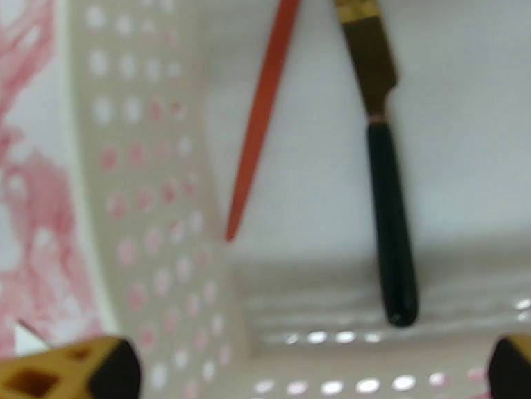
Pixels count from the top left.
[request] For a grab at the centre of this view, which way should the robot correct to get the white basket near column 128, row 85, right or left?
[reply] left
[request] Copying the photo's arrangement of the knife near column 376, row 115 and the spoon near column 276, row 51 onto a shelf, which side would the spoon near column 276, row 51 occupy, left or right?
[reply] left
[request] If a plate must go to the left of both the knife near column 376, row 115 and the spoon near column 276, row 51 in the image, which one must it go beside, the spoon near column 276, row 51 or the knife near column 376, row 115?
[reply] the spoon
[request] Cropping slivers off the image's upper edge, which object is lost sooner, the spoon near column 276, row 51 or the knife near column 376, row 115?
[reply] the spoon
